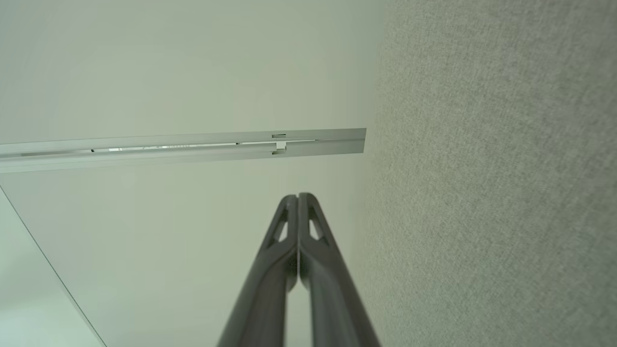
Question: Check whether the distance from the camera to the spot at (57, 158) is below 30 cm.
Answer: No

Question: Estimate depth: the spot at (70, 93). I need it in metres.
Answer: 0.640

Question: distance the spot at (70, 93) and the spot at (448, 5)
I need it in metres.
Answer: 0.780

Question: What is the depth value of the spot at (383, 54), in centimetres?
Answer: 33.1

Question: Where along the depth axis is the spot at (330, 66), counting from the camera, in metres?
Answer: 0.672

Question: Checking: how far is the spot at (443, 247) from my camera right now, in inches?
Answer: 8.7

